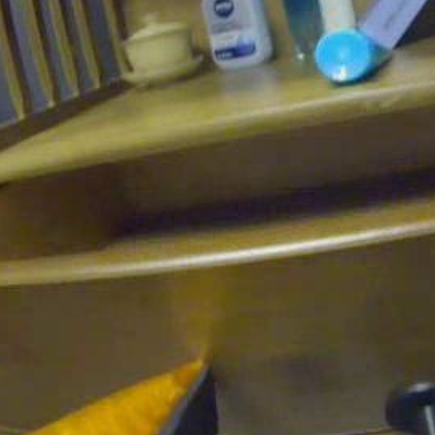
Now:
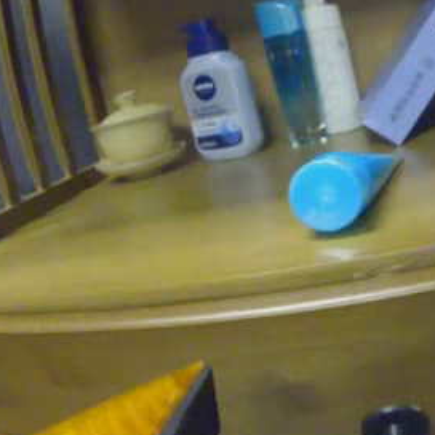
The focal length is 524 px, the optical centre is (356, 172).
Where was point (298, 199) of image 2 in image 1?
[324, 59]
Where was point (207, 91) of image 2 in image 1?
[225, 10]
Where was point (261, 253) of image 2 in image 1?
[295, 98]
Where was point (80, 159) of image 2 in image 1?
[108, 72]
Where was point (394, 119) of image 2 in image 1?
[386, 28]
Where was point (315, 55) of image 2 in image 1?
out of view
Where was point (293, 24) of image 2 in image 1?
out of view
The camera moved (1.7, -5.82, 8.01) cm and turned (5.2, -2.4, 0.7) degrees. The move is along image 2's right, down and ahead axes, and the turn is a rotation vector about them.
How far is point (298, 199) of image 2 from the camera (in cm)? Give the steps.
Match in image 1: (324, 59)
Lens distortion: too large to triangulate
Estimated depth: about 21.2 cm
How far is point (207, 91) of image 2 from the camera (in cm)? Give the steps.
Match in image 1: (225, 10)
Lens distortion: too large to triangulate
Estimated depth: about 43.6 cm
